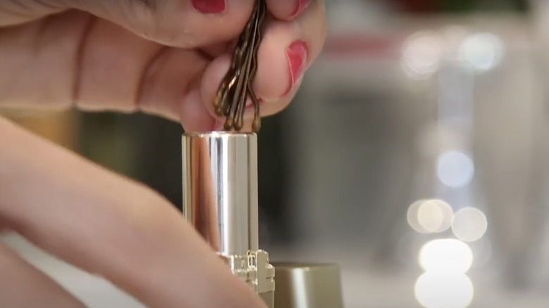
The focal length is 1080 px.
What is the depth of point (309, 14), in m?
0.24
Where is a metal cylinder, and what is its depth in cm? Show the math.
Pixel: (222, 190)
Edges: (213, 132), (231, 254)
Apparent size = sqrt((231 - 213)^2 + (254 - 132)^2) = 123 px
Actual size ≈ 2.4 cm
Distance from the camera = focal length * actual size / apparent size = 1080 * 2.4 / 123 = 21.1 cm
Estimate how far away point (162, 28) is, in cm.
23.3
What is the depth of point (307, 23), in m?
0.24
